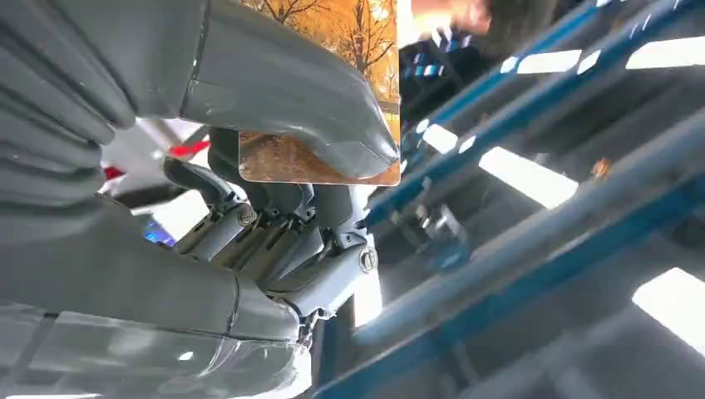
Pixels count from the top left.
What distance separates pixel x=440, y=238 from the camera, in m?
2.17
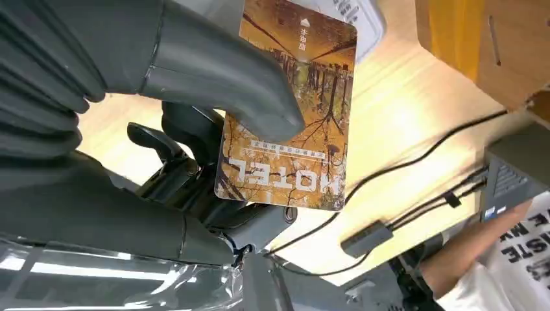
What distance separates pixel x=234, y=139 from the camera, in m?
0.12
